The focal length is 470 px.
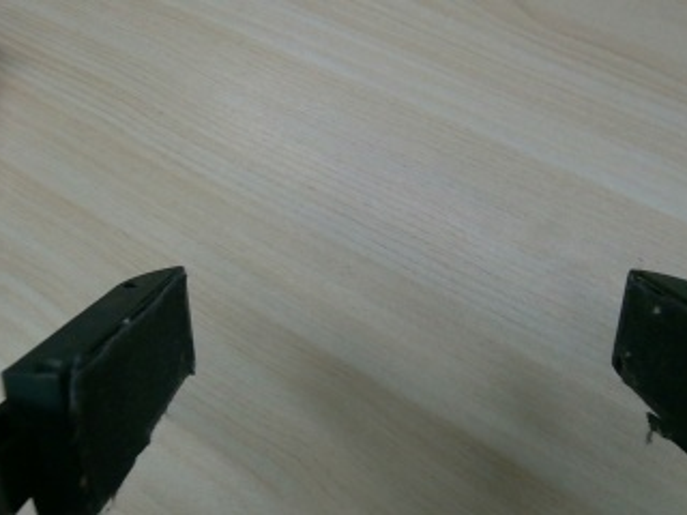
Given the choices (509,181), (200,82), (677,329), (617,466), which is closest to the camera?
(677,329)

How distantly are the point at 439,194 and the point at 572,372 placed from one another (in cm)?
6.3

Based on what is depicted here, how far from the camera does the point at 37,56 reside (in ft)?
0.592

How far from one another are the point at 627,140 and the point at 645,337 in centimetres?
8.7

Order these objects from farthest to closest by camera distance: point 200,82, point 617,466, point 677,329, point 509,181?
point 200,82 > point 509,181 > point 617,466 > point 677,329

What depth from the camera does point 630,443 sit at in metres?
0.115

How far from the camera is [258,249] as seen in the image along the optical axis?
5.63 inches

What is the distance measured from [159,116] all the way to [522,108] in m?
0.123

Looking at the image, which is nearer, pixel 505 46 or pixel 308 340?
pixel 308 340

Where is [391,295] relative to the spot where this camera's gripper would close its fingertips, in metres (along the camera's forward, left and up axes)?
(0.022, -0.001, -0.004)

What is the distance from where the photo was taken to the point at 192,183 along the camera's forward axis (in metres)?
0.154

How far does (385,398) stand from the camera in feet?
0.410

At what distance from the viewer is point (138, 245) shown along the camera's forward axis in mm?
148

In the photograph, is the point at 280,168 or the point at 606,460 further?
the point at 280,168

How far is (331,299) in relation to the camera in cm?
13.5

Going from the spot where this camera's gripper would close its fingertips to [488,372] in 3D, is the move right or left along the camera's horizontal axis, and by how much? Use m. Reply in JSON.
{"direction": "right", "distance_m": 0.026}

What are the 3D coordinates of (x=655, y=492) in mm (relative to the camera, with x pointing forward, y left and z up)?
(111, -77, -58)

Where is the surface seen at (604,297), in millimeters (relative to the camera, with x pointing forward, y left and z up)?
(127, -73, -11)

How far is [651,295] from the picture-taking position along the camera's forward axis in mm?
78

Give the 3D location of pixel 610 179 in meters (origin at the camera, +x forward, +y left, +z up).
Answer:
(0.137, -0.081, 0.024)

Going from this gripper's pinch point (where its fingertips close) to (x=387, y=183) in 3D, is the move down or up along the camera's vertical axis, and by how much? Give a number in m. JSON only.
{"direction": "up", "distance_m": 0.030}

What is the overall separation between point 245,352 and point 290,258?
3.0cm

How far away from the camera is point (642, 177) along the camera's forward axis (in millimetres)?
136

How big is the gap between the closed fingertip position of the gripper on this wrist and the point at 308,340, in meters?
0.035

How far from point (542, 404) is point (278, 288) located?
3.11 inches

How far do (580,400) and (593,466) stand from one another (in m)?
0.016
